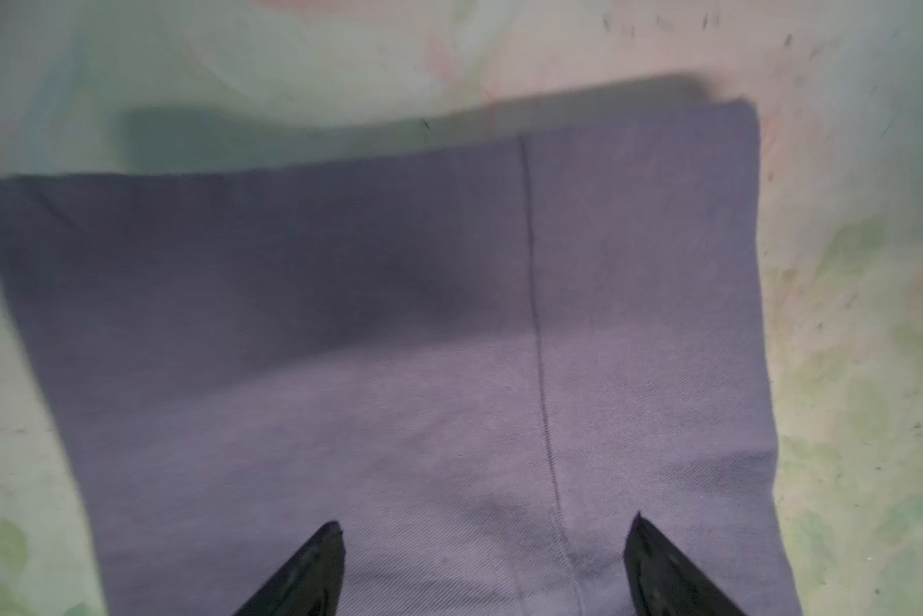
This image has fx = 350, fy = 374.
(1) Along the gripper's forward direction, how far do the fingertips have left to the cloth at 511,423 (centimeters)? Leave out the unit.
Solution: 6.1
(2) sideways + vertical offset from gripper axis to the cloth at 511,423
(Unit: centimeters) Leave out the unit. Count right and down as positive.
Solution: [1.1, 2.3]
